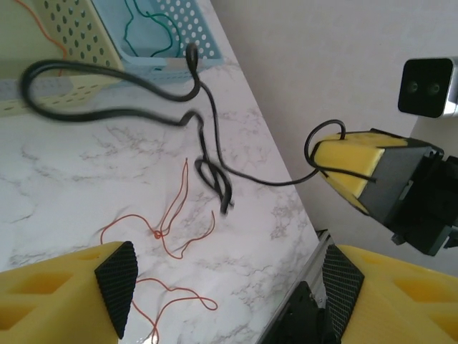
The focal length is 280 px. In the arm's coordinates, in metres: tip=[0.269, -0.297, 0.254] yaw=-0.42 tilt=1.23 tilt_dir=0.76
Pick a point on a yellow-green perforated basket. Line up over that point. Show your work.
Yellow-green perforated basket: at (70, 21)
Where the gripper would land: (27, 304)
Gap right in the image ≈ -0.069 m (measured parallel to the ground, though from here the point appears right of the landing spot)
Gap up in the image ≈ 0.279 m
Image right, in the arm's axes = (cos(yaw), sin(yaw)) = (cos(-0.42), sin(-0.42)) = (0.913, -0.408)
Image up, in the arm's axes = (-sin(yaw), cos(yaw)) = (0.408, 0.913)
Move = gap right × image right + gap up × image up = -0.069 × (0.913, -0.408) + 0.279 × (0.408, 0.913) = (0.051, 0.283) m
Goal = tip + move = (0.269, -0.297) + (0.051, 0.283) = (0.320, -0.014) m
Length of the move = √(0.051² + 0.283²) = 0.288 m
Lined up already (within 0.02 m)? 0.288 ≥ 0.02, so no
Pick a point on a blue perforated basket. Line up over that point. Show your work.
Blue perforated basket: at (164, 68)
Where the gripper would land: (27, 304)
Gap right in the image ≈ 0.040 m
Gap up in the image ≈ 0.275 m
Image right, in the arm's axes = (cos(yaw), sin(yaw)) = (cos(-0.42), sin(-0.42)) = (0.913, -0.408)
Image up, in the arm's axes = (-sin(yaw), cos(yaw)) = (0.408, 0.913)
Move = gap right × image right + gap up × image up = 0.040 × (0.913, -0.408) + 0.275 × (0.408, 0.913) = (0.149, 0.235) m
Goal = tip + move = (0.269, -0.297) + (0.149, 0.235) = (0.418, -0.062) m
Length of the move = √(0.149² + 0.235²) = 0.278 m
Lined up already (within 0.02 m)? 0.278 ≥ 0.02, so no
